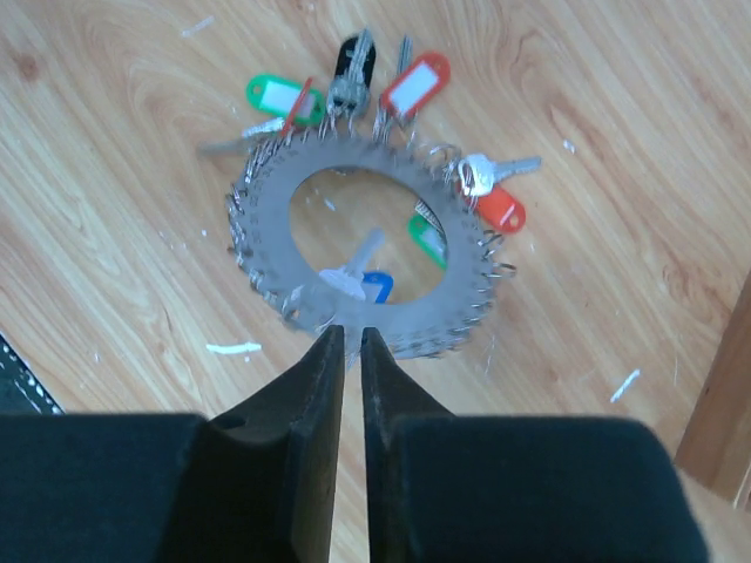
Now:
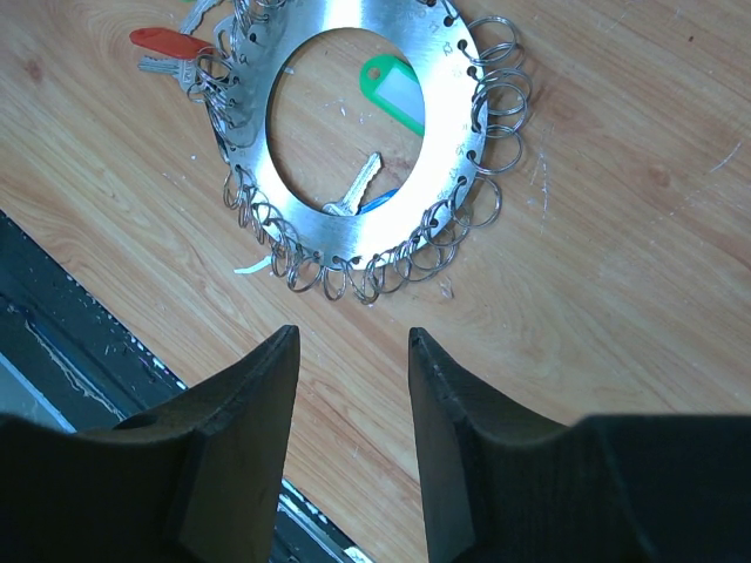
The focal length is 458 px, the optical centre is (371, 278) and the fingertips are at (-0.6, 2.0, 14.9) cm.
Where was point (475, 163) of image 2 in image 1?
[455, 332]
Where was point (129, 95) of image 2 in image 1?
[151, 149]
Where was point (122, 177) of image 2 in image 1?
[103, 215]
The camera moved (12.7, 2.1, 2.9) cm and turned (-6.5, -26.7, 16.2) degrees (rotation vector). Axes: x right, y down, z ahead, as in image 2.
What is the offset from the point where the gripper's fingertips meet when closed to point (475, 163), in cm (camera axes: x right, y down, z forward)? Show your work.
In image 1: (455, 332)
Lens distortion: small
Corrected for the turn = (455, 332) rotated by (6.5, 26.7, -16.2) degrees = (721, 219)
Parallax in x = 721 − 475 = 246 px
Pixels from centre = 721 − 371 = 350 px
Depth = (focal length × move right − pixels from centre × move ahead) / parallax = (458 × 12.7 − 350 × 2.9) / 246 = (5816.6 − 1015) / 246 = 4801.6 / 246 = 19.5 cm
Right of the camera = (x − centre x) × depth / focal length = (475 − 371) × 19.5 / 458 = 4.4 cm
Down from the camera = (y − centre y) × depth / focal length = (163 − 278) × 19.5 / 458 = -4.9 cm
From the fingertips = (right, down, depth) − fingertips = (4.4, -4.9, 19.5) − (-0.6, 2.0, 14.9) = (5.0, -6.9, 4.6) cm
Would closing now pinch that exact spot? no
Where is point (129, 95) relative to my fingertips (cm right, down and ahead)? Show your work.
In image 1: (151, 149)
Lens distortion: small
Corrected for the turn = (151, 149) rotated by (6.5, 26.7, -16.2) degrees = (343, 142)
Parallax in x = 343 − 129 = 214 px
Pixels from centre = 343 − 371 = -28 px
Depth = (focal length × move right − pixels from centre × move ahead) / parallax = (458 × 12.7 − (-28) × 2.9) / 214 = (5816.6 − (-81.2)) / 214 = 5897.8 / 214 = 27.6 cm
Right of the camera ≈ -14.8 cm
Down from the camera ≈ -11.2 cm
From the fingertips = (right, down, depth) − fingertips = (-14.8, -11.2, 27.6) − (-0.6, 2.0, 14.9) = (-14.2, -13.2, 12.7) cm
Would closing now pinch that exact spot? no
